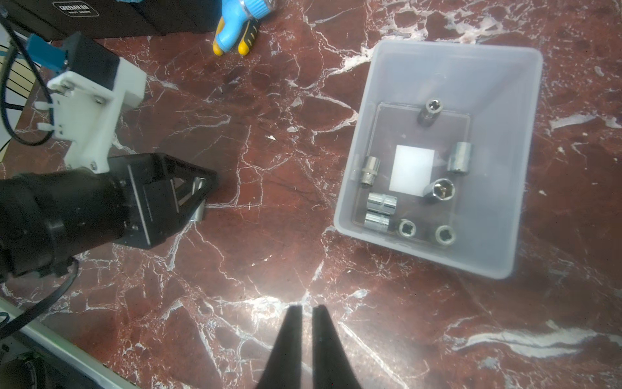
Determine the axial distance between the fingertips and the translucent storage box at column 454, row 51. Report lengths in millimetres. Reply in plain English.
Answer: 126 mm or so.
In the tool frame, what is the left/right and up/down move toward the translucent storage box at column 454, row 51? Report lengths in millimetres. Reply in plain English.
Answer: Move 108 mm right and 102 mm up.
